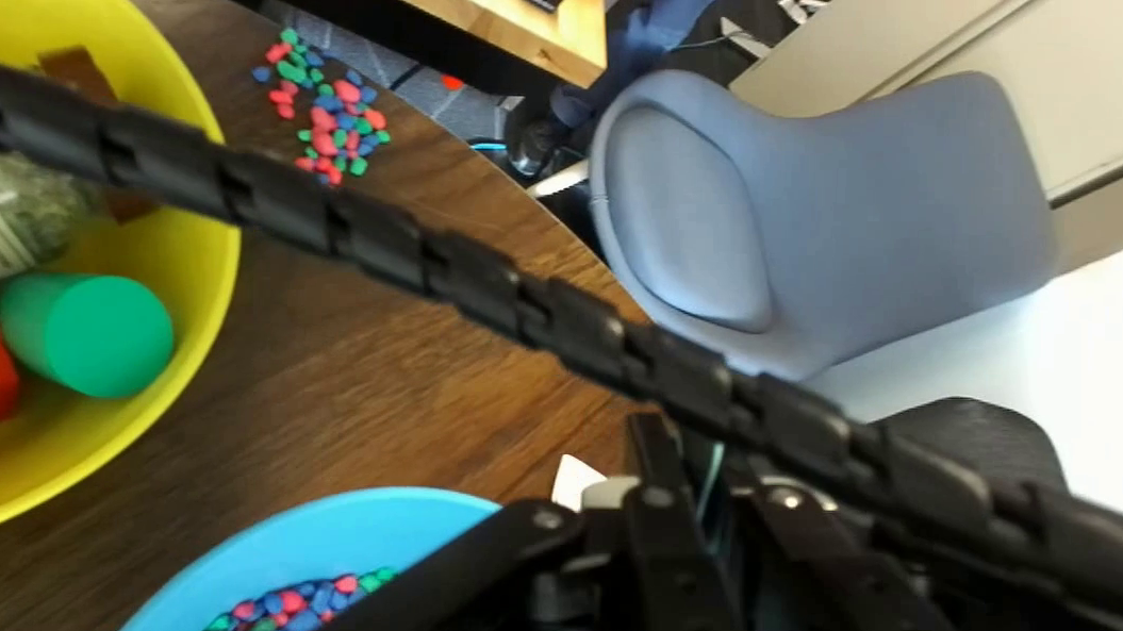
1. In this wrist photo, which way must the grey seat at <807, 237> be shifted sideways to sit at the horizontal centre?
Left
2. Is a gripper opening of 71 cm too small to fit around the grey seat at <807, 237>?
No
